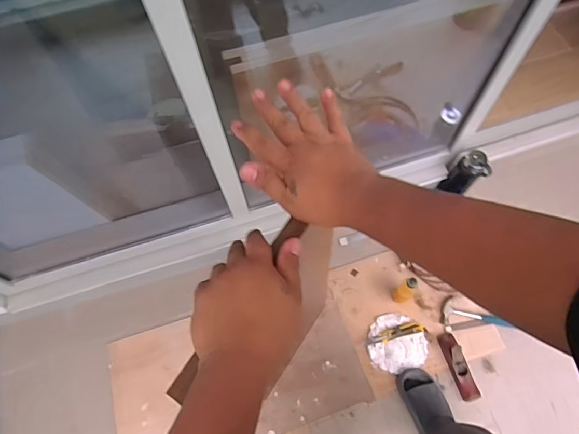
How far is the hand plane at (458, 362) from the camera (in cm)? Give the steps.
Opposite edges: (444, 331), (473, 400)
Real span ≈ 23.1 cm
Span in pixels = √((473 - 444)² + (400 - 331)²) = 75 px
Focal length ≈ 400 px
Distance = focal length × real span / span in pixels = 400 × 23.1 / 75 = 123.2 cm
